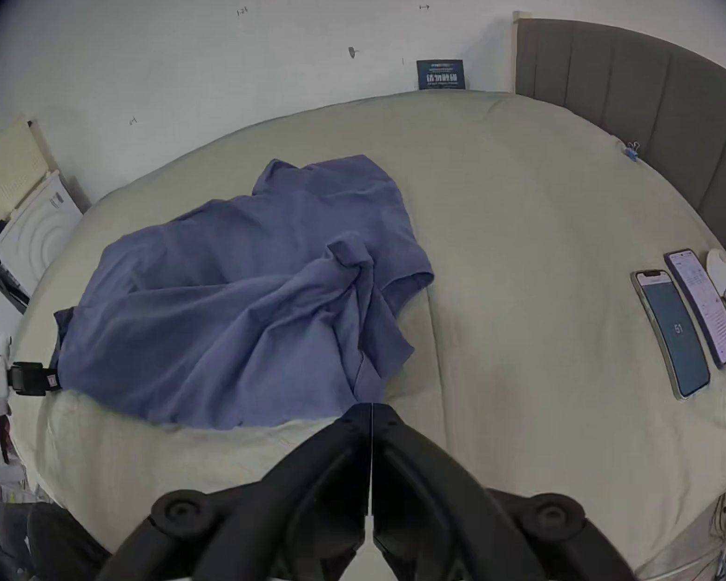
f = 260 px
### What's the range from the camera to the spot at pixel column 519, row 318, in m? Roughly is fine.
About 0.19 meters.

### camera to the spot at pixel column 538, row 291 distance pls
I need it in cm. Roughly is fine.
About 20 centimeters.

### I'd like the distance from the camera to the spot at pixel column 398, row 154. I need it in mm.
About 387 millimeters.

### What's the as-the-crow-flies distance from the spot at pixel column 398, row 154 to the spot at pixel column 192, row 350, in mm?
About 389 millimeters.

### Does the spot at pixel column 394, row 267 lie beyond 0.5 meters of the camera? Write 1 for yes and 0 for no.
0

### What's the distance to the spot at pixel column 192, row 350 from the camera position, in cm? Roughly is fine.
About 20 centimeters.

